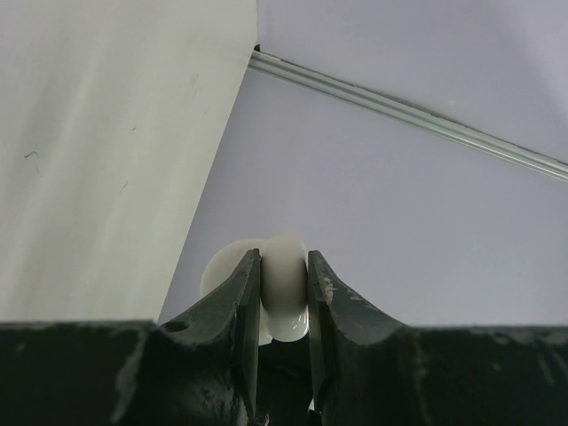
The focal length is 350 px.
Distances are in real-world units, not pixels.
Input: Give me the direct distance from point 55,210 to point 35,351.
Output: My estimate is 24.4 centimetres.
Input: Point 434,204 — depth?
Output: Close to 79.4 centimetres.
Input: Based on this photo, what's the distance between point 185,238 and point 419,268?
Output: Best guess: 51.2 centimetres.
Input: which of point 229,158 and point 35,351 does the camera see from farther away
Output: Point 229,158 is deeper.
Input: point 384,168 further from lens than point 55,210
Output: Yep.
